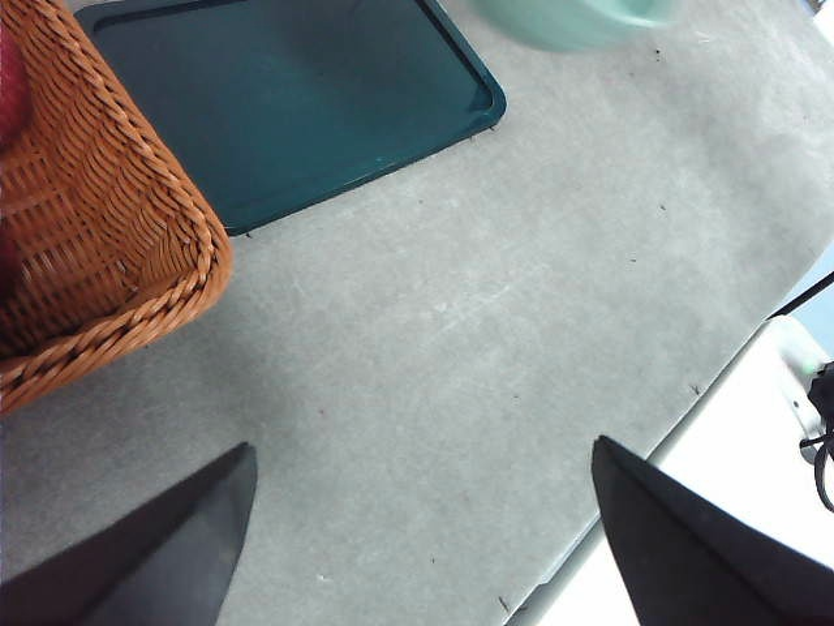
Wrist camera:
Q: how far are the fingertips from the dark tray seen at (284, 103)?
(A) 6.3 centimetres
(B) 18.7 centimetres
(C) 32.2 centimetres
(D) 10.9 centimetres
C
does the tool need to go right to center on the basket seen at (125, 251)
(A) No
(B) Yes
A
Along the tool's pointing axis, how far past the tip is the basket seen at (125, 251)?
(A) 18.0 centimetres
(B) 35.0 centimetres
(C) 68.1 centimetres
A
